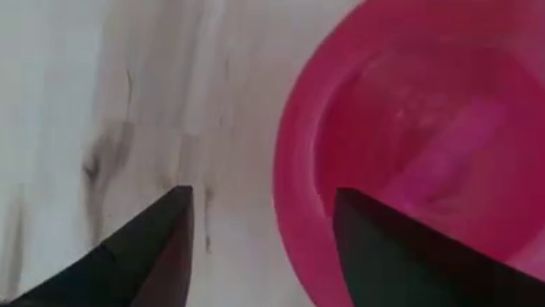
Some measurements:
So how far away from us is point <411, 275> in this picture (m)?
0.075
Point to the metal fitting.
Not in view
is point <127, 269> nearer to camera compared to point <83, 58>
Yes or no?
Yes
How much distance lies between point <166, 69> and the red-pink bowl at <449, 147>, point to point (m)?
0.102
